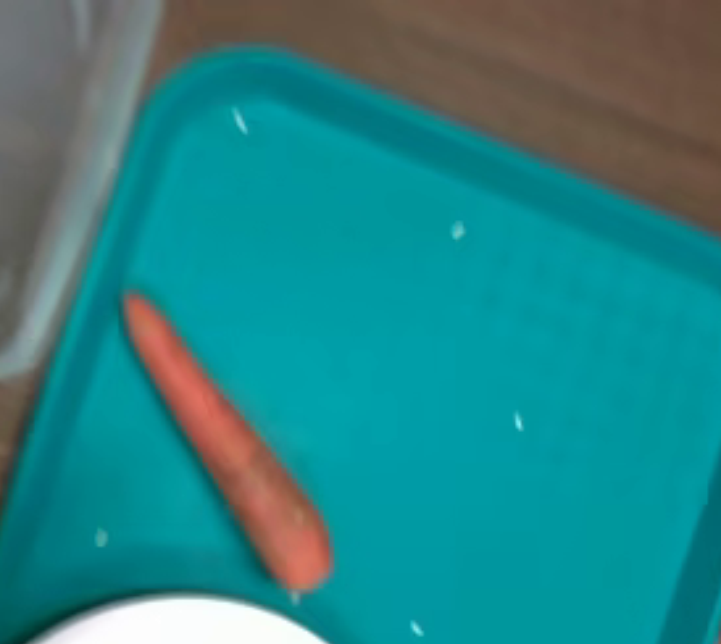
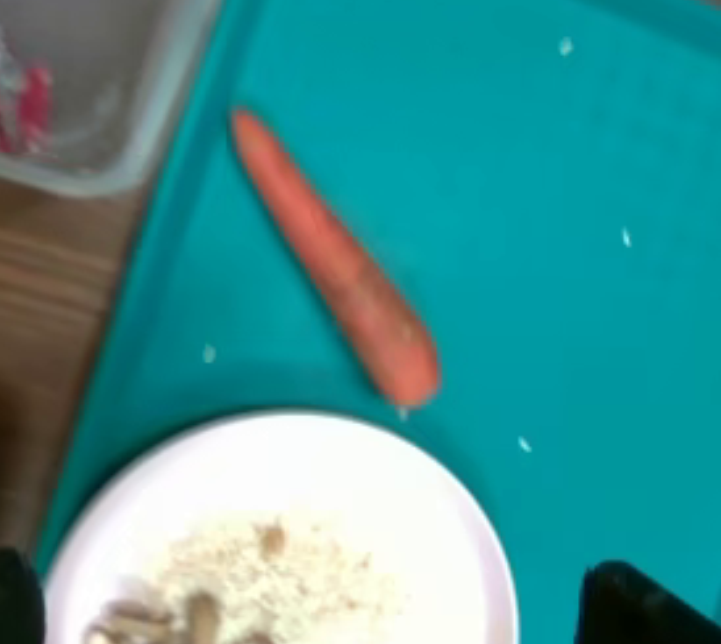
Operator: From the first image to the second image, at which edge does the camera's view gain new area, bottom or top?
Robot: bottom
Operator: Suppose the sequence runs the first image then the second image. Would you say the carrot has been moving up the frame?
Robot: yes
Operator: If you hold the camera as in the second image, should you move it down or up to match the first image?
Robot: up
